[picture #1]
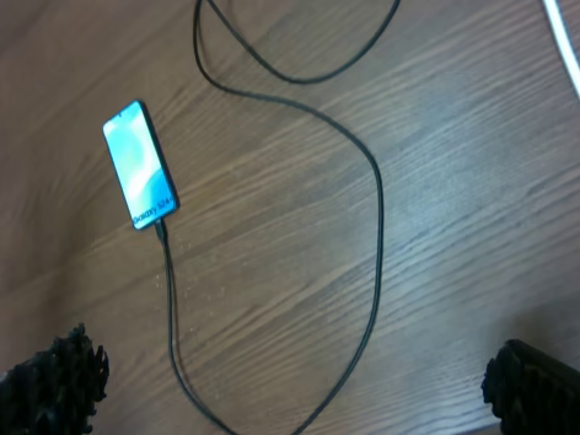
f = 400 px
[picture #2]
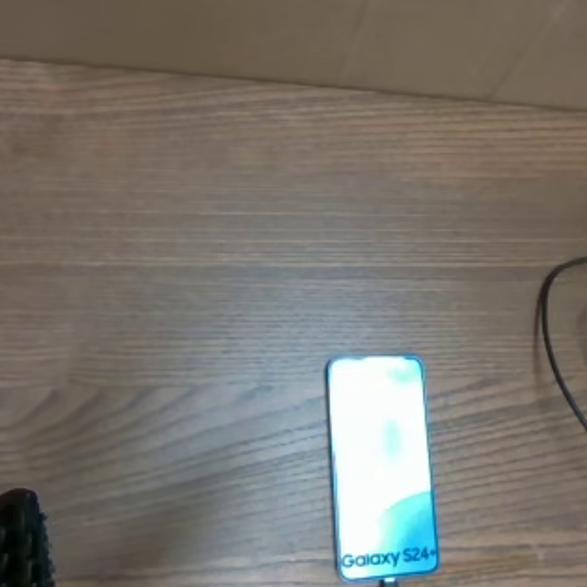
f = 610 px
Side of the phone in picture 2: right.
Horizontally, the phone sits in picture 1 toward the left.
